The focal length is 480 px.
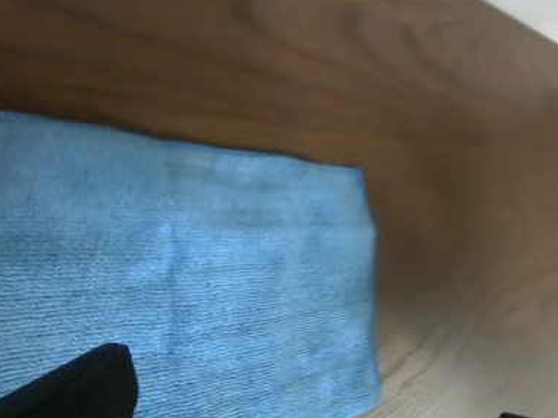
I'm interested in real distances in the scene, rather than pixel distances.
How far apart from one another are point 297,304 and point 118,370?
20.3 centimetres

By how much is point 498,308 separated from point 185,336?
0.349 meters

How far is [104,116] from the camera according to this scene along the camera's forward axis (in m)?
0.230

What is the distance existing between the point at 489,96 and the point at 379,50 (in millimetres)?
189

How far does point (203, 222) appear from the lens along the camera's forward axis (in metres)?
0.258

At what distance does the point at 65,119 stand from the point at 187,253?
0.270 ft

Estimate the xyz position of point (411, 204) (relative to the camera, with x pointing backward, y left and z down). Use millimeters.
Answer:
(-378, -108, -4)

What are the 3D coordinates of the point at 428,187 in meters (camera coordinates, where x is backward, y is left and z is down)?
(-0.396, -0.128, -0.019)

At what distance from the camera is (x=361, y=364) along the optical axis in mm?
325

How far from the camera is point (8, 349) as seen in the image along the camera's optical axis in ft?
0.658

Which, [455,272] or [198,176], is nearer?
[198,176]

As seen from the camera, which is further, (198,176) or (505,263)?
(505,263)

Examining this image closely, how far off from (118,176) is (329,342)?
165 millimetres

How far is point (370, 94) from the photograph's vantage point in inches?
13.94

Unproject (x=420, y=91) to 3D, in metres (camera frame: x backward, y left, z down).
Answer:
(-0.399, -0.123, -0.102)

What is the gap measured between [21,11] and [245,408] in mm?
216

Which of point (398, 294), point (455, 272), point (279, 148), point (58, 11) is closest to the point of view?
point (58, 11)

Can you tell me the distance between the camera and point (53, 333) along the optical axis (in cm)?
21.1

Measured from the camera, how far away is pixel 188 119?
0.842 ft

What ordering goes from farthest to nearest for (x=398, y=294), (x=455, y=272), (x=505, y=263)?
(x=505, y=263)
(x=455, y=272)
(x=398, y=294)

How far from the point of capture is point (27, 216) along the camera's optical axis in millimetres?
208

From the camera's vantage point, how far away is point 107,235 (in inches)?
8.93

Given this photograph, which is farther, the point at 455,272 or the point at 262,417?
the point at 455,272
